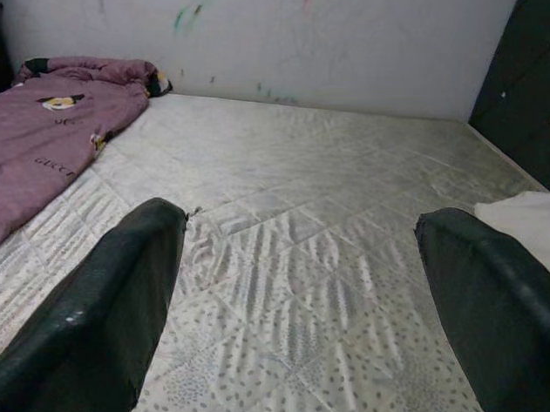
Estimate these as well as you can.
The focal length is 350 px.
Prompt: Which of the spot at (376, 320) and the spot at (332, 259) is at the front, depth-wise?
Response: The spot at (376, 320)

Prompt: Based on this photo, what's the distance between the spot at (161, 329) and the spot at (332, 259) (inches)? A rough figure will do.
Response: 23 in

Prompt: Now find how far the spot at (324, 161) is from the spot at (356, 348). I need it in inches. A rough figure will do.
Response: 23 in

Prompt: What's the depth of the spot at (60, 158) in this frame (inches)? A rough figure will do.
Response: 33 in

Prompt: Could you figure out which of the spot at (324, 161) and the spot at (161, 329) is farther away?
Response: The spot at (324, 161)

